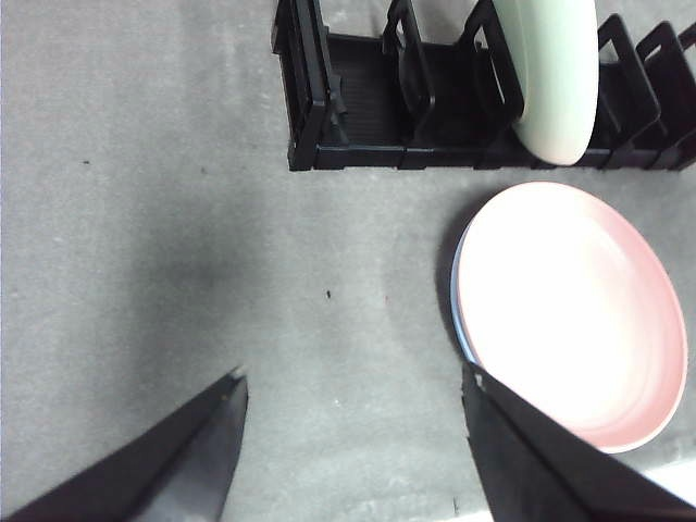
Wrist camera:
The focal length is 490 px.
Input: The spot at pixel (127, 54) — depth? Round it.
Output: 14in
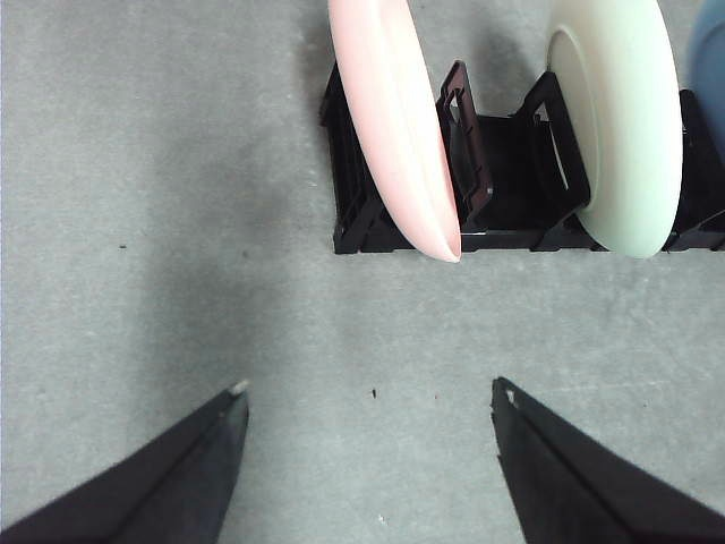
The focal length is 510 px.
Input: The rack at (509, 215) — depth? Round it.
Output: 15in
